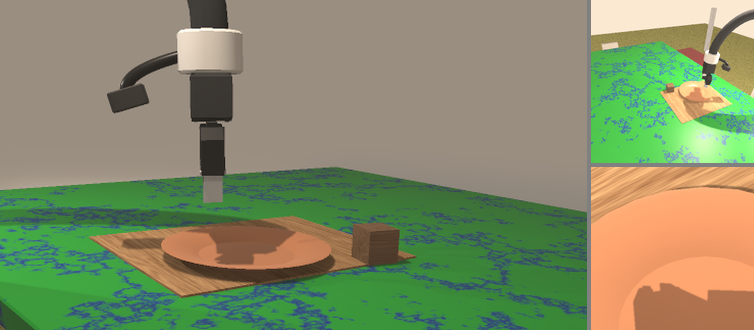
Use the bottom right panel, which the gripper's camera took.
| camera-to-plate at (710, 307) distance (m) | 0.193 |
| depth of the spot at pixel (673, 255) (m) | 0.180 |
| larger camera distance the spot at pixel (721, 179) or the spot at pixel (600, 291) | spot at pixel (600, 291) |
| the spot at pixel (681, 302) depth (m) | 0.194 |
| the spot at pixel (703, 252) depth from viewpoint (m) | 0.177 |
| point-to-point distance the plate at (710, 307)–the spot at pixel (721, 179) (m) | 0.078 |
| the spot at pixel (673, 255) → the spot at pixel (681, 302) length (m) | 0.032 |
